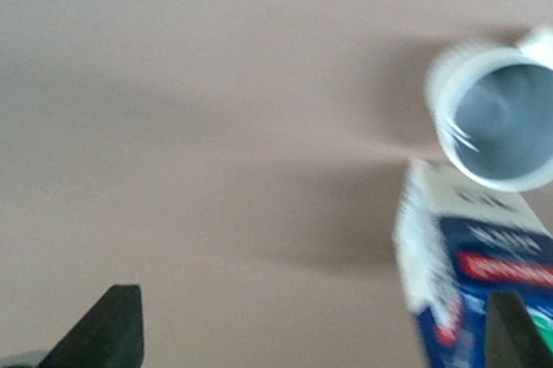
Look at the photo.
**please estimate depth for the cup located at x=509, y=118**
Maybe 17.4 inches.

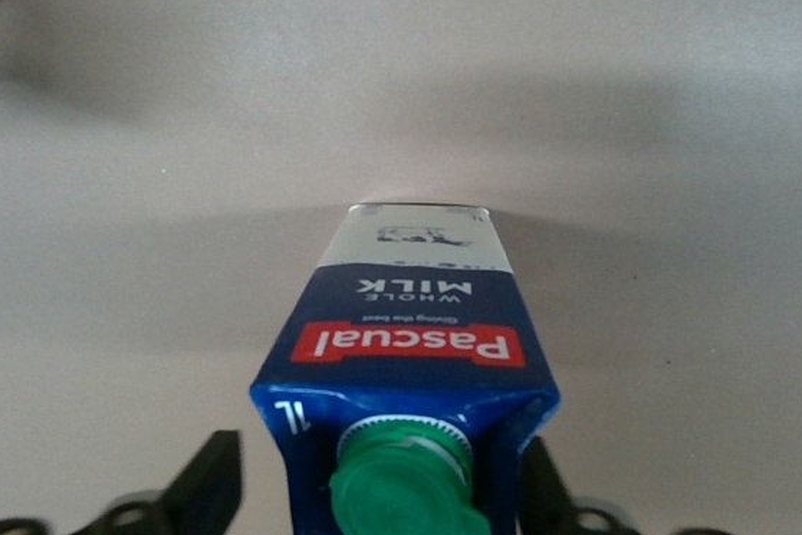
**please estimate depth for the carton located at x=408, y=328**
Maybe 5.9 inches.

